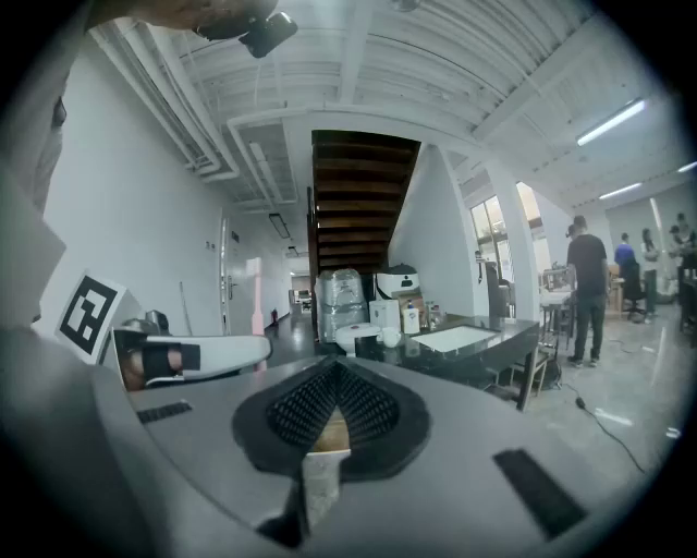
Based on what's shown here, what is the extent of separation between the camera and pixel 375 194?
2.138 meters

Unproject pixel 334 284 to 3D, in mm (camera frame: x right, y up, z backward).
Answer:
(-118, -82, -1902)

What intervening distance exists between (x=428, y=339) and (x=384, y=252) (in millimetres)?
2295

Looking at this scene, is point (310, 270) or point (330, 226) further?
point (310, 270)

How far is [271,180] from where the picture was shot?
1.837 metres

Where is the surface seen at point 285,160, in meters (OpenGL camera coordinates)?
(-0.774, 1.536, -1.824)

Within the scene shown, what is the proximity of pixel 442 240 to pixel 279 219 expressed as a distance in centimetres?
265.5

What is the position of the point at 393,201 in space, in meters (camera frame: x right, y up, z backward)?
(0.721, 1.141, -2.259)

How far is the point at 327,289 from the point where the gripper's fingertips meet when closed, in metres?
1.816

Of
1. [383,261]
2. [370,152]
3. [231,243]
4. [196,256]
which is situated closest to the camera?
[196,256]

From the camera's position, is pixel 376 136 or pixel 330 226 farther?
pixel 330 226

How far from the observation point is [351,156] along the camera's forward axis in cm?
168.4

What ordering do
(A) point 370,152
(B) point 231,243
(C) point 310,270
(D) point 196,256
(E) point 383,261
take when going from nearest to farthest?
(D) point 196,256 → (A) point 370,152 → (B) point 231,243 → (C) point 310,270 → (E) point 383,261

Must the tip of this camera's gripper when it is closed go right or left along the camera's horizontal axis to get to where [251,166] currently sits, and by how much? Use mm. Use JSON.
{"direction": "left", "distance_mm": 1047}

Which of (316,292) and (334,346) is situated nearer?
(334,346)

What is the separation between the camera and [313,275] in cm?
271.6

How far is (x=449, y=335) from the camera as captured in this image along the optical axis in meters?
0.809

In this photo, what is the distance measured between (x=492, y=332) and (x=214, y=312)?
8.264 ft

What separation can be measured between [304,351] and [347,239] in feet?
5.913

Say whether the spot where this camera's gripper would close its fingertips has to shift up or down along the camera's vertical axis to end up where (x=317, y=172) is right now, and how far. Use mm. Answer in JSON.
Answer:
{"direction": "up", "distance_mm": 1282}

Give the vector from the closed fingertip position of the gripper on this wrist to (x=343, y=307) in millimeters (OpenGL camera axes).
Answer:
(-10, -295, -1787)

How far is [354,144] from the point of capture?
1.508 m

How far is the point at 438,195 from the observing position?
62.82 inches

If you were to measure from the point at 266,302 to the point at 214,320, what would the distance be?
1876mm

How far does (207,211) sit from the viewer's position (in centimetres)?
155.2

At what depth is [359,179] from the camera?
1.938 meters

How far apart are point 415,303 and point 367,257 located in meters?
1.524
